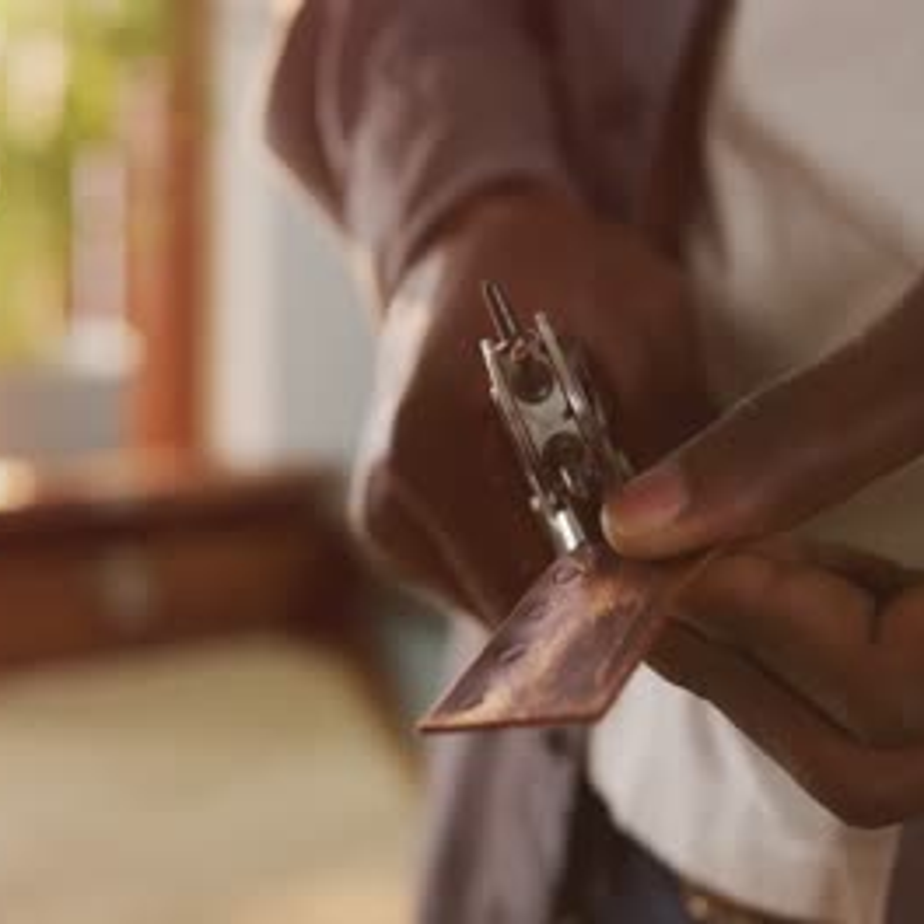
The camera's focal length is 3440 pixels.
Please report the distance between the lens and the surface at (908, 117).
1. 0.422 m
2. 0.819 m
=> 2
How far is it from the leather piece @ (565, 645) over to the surface at (610, 131)?
1. 0.297 m
2. 0.455 m
=> 1
Farther one, the surface at (537, 796) or the leather piece?
1. the surface at (537, 796)
2. the leather piece
=> 1
Say the depth of the surface at (827, 33).
1. 0.836 m
2. 0.426 m
=> 1
